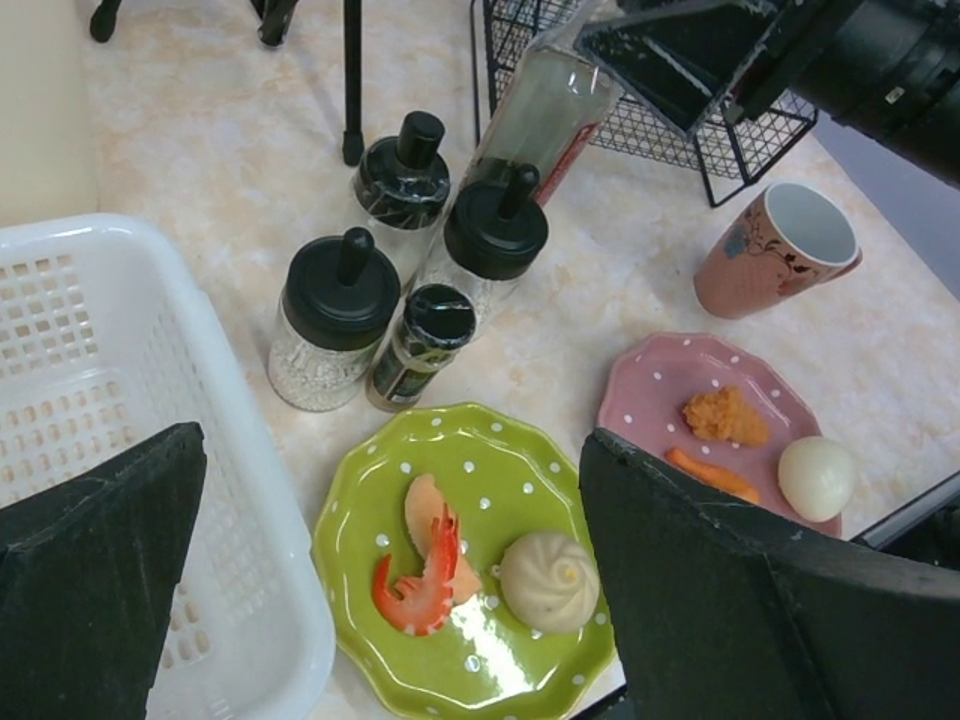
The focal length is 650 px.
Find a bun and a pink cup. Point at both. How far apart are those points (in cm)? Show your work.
Bun: pixel (549, 578), depth ≈ 36.8 cm
Pink cup: pixel (774, 248), depth ≈ 47.5 cm
Offset in the image plane ≈ 28.4 cm
Depth offset = 47.5 - 36.8 = 10.7 cm
Distance = √(offset in the image plane² + depth offset²) = √(28.4² + 10.7²) = 30.3 cm
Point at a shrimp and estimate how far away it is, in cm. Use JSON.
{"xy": [434, 602], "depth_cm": 36.4}
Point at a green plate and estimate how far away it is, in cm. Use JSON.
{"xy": [369, 450], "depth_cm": 40.6}
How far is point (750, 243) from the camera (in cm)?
49.3
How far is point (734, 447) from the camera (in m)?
0.484
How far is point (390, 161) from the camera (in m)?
0.387
